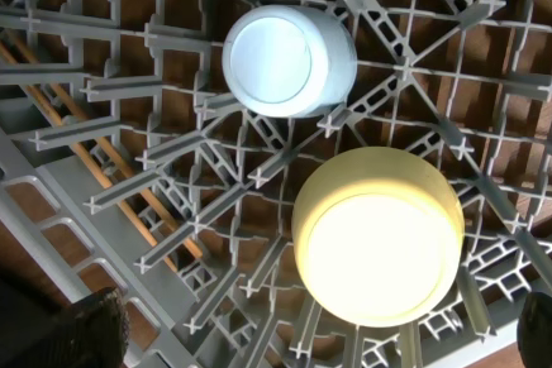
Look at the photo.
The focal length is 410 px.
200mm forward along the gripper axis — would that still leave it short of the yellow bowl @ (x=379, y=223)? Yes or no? No.
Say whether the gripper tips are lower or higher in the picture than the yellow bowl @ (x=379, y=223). In the picture, the gripper tips appear lower than the yellow bowl @ (x=379, y=223).
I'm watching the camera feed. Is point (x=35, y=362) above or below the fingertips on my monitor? In the photo, point (x=35, y=362) is below the fingertips.
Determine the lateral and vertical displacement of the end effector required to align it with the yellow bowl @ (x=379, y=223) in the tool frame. The gripper should go 3.3cm to the right and 6.1cm down.
